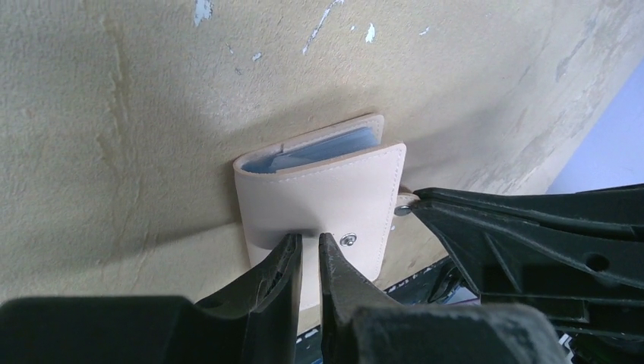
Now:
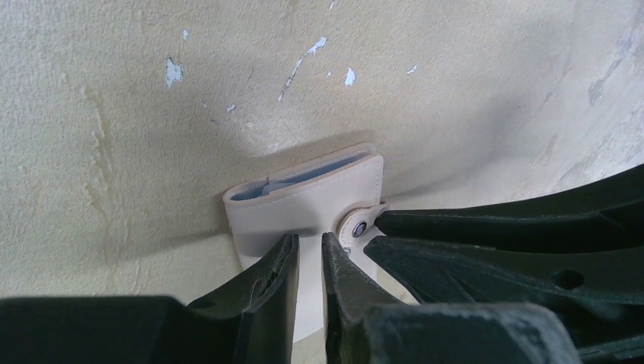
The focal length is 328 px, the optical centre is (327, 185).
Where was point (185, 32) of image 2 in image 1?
out of view
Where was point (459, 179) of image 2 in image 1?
[446, 146]
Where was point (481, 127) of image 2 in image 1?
[471, 96]
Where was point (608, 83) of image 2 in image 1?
[572, 62]
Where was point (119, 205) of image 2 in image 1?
[132, 161]
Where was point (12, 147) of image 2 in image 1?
[15, 85]
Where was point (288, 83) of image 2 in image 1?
[314, 33]
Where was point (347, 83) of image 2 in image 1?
[367, 39]
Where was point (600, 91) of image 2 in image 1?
[565, 68]
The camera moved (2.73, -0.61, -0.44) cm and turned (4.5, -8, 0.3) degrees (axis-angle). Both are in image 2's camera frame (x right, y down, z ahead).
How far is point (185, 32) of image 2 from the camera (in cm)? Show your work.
Same point in image 1: out of view, so can't triangulate
Estimated depth ≈ 10.1 cm
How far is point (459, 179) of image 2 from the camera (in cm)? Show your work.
Same point in image 1: (446, 146)
Lens distortion: small
With the camera's turn undone = (446, 146) rotated by (-4.5, 8, -0.3) degrees = (500, 170)
Parallax in x = 500 - 459 = 41 px
Pixels from centre = 500 - 327 = 173 px
Depth = (focal length × move right - pixels from centre × move ahead) / parallax = (328 × 2.73 - 173 × (-0.44)) / 41 = (895.44 - (-76.12)) / 41 = 971.56 / 41 = 23.7 cm
